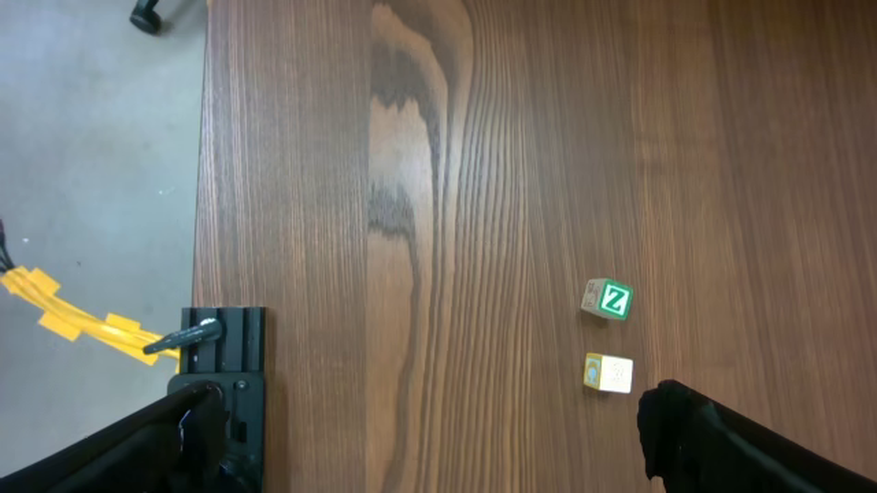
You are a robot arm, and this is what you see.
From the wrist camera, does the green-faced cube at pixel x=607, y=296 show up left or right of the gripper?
right

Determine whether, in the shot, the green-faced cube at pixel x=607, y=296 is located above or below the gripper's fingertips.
above

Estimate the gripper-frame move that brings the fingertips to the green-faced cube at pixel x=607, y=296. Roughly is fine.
15 cm right, 14 cm down and 27 cm forward

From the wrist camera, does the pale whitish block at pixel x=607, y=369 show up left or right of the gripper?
right

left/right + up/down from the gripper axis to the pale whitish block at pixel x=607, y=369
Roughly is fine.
15 cm right and 20 cm down

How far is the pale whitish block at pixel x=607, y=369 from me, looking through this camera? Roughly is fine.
approximately 39 cm

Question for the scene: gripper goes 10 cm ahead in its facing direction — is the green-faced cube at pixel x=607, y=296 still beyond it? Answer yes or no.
yes

